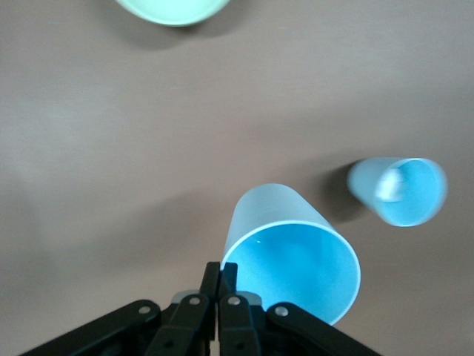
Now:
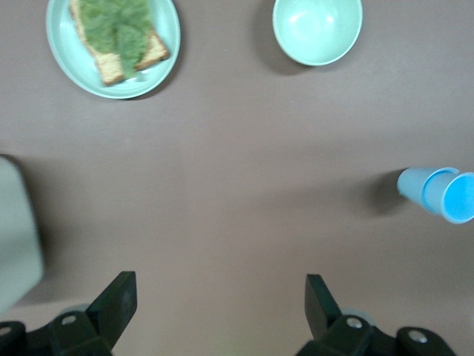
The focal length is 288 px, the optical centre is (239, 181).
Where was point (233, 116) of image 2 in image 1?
[94, 123]
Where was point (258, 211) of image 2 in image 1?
[162, 249]
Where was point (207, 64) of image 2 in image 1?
[32, 50]
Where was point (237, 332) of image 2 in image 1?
out of view
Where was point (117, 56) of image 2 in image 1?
out of view
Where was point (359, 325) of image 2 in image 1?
on the gripper
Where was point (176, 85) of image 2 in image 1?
out of view
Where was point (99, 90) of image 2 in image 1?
out of view
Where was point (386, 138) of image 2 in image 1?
[327, 119]
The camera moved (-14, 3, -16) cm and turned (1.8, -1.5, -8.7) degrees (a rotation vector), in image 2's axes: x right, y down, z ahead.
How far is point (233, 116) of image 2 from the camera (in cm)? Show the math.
Match in image 1: (94, 123)
Lens distortion: small
Without the rotation = (94, 123) rotated by (-1.8, 1.5, 8.7) degrees = (114, 113)
Disparity in x = 114 - 233 = -119 px
Pixels from centre = 114 - 239 = -125 px
Depth = (focal length * move right - pixels from centre * move ahead) / disparity = (288 * (-14) - (-125) * (-16)) / (-119) = (-4032 - 2000) / (-119) = -6032 / (-119) = 50.7 cm
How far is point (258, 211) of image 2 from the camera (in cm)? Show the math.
Match in image 1: (162, 249)
Lens distortion: small
Without the rotation = (162, 249) rotated by (-1.8, 1.5, 8.7) degrees = (159, 246)
Disparity in x = 159 - 258 = -99 px
Pixels from centre = 159 - 239 = -80 px
Depth = (focal length * move right - pixels from centre * move ahead) / disparity = (288 * (-14) - (-80) * (-16)) / (-99) = (-4032 - 1280) / (-99) = -5312 / (-99) = 53.7 cm
